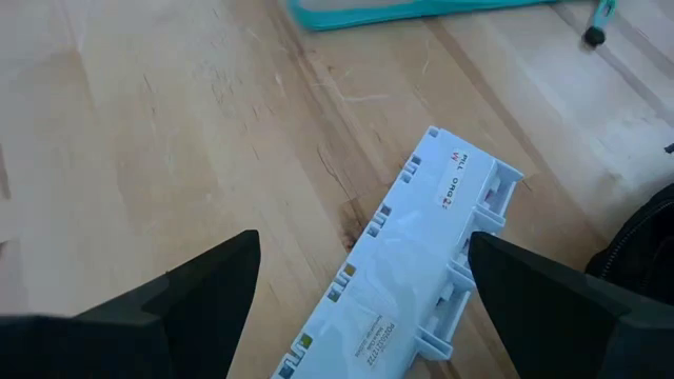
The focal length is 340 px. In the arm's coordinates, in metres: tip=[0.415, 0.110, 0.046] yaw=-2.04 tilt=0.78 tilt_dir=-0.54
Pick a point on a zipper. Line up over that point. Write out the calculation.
Zipper: at (668, 203)
Going straight down, the gripper lands at: (354, 270)
Offset right in the picture: about 0.155 m
Offset up in the picture: about 0.036 m
Picture right, in the arm's axes = (cos(yaw), sin(yaw)) = (cos(-2.04), sin(-2.04)) = (-0.452, -0.892)
Picture up, in the arm's axes = (-sin(yaw), cos(yaw)) = (0.892, -0.452)
Move = offset right * picture right + offset up * picture up = 0.155 * (-0.452, -0.892) + 0.036 * (0.892, -0.452) = (-0.038, -0.155) m
New position = tip + move = (0.415, 0.110) + (-0.038, -0.155) = (0.377, -0.045) m
Distance to move = sqrt((-0.038)^2 + (-0.155)^2) = 0.160 m
Lined up before the move (within 0.02 m)? 0.160 >= 0.02, so no
